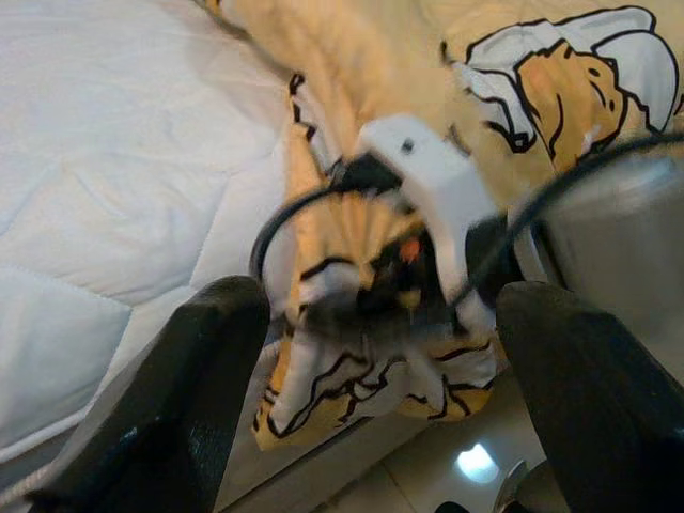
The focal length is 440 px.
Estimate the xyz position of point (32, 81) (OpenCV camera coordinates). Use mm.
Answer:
(-285, -162, 390)

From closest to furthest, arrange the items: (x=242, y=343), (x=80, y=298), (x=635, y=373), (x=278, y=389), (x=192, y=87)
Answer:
(x=635, y=373) → (x=242, y=343) → (x=80, y=298) → (x=278, y=389) → (x=192, y=87)

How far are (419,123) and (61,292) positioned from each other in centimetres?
23.1

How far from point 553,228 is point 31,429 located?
0.29 m

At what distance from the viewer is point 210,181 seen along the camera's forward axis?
311 mm

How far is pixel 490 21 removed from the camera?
0.44 metres

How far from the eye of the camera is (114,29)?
46.7 centimetres

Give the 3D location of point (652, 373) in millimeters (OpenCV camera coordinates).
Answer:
(45, 17, 64)

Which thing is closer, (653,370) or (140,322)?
(653,370)

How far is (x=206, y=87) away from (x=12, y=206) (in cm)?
18.0

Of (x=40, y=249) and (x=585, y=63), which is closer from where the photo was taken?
(x=40, y=249)

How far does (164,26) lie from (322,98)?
0.28 m

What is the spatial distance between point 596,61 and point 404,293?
0.36 meters

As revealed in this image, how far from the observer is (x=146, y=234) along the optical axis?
28.5cm

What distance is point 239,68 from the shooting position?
399mm

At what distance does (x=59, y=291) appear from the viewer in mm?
260

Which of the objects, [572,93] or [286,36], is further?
[572,93]

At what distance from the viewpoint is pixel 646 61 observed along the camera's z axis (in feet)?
1.50

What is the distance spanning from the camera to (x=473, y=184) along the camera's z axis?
213 millimetres

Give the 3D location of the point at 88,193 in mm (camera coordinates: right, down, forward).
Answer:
(-178, -45, 295)

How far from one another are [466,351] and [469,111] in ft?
0.63

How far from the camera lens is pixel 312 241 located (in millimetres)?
296

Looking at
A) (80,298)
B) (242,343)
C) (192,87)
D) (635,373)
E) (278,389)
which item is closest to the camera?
(635,373)
